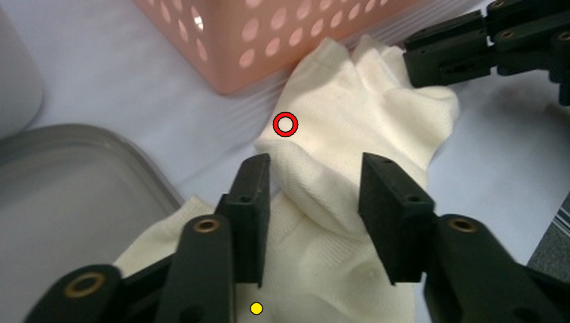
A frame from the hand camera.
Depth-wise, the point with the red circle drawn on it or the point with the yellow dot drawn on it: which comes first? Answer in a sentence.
Looking at the point with the red circle drawn on it and the point with the yellow dot drawn on it, the camera sits closer to the point with the yellow dot drawn on it.
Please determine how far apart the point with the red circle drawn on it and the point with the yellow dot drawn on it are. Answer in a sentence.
The vector from the point with the red circle drawn on it to the point with the yellow dot drawn on it has a length of 8 centimetres.
